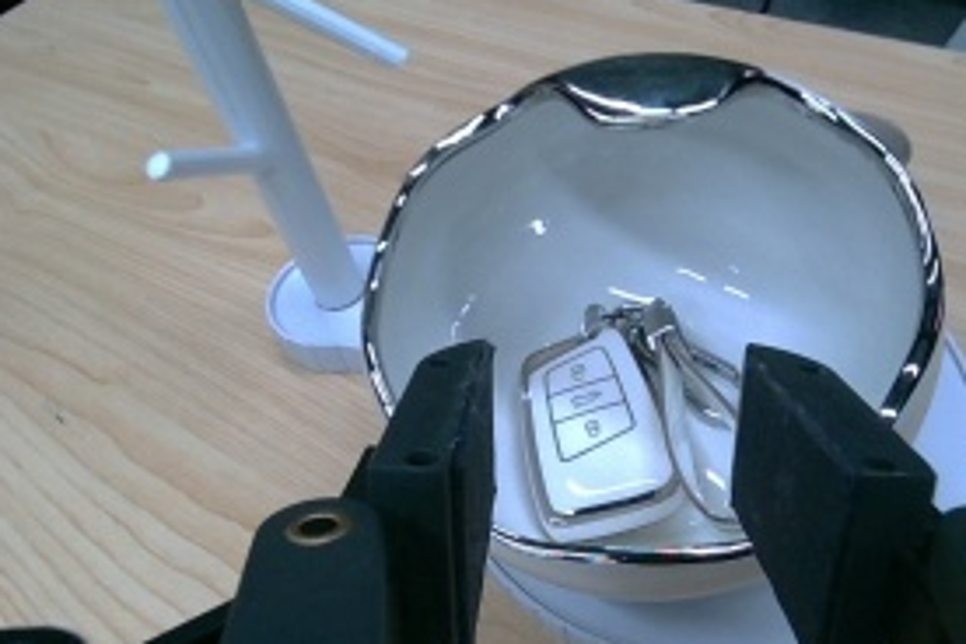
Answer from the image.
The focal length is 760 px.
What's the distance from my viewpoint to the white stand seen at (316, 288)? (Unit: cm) Roughly 28.2 centimeters
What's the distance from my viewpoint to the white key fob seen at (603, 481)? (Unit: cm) Roughly 20.0 centimeters
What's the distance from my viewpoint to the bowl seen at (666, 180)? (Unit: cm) Roughly 21.7 centimeters
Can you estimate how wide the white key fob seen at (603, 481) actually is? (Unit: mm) Roughly 37 millimeters
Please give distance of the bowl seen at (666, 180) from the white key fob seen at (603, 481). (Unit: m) Roughly 0.088 meters
